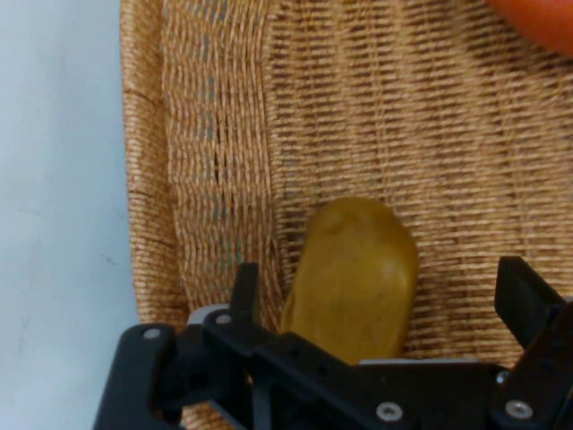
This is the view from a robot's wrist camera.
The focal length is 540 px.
> Need depth of the brownish-yellow potato near [354, 279] from the camera. A rough figure will do. Spell it out.
twenty-one centimetres
> Give an estimate of the distance between the brownish-yellow potato near [354, 279] and pixel [362, 172]. A rough figure will do. Spell it out.
eight centimetres
> Depth reading at pixel [428, 357]? A rough figure will do. Spell it out.
twenty-five centimetres
> In this picture, how far from the camera is pixel [343, 220]? A rough figure will do. Spell it out.
twenty-two centimetres
> What's the distance to pixel [139, 371] from the camera position? A rough figure will do. Spell it out.
eleven centimetres
> Is pixel [223, 327] or is pixel [362, 172] the farther one from the camera?
pixel [362, 172]
